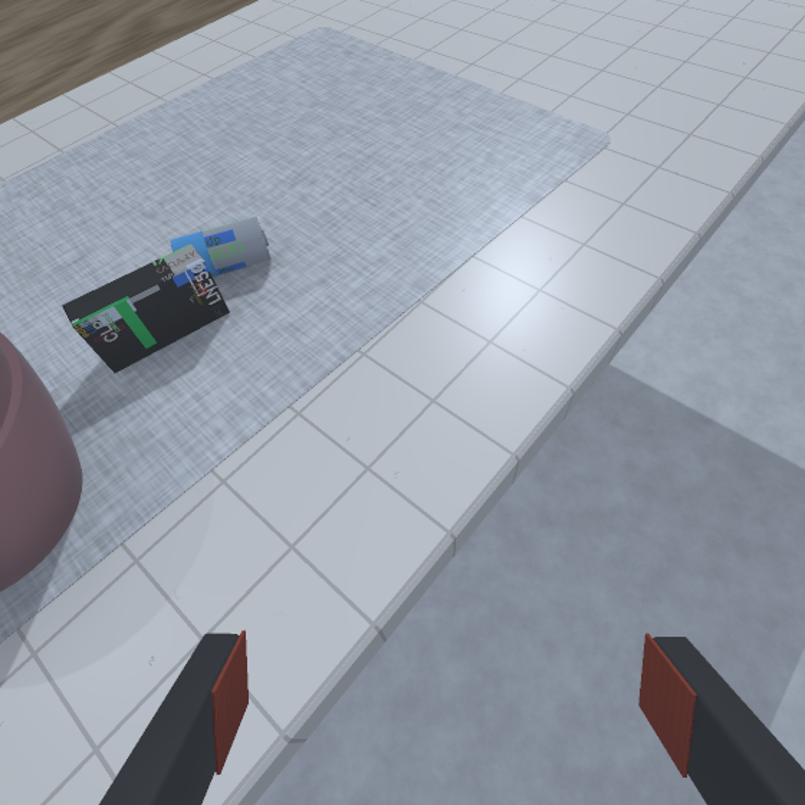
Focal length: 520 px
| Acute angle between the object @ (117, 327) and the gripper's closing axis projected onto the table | 36 degrees |
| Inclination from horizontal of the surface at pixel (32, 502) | 77 degrees |
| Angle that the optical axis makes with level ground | 57 degrees |
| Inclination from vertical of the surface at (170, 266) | 89 degrees |
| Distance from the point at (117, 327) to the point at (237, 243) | 80 millimetres |
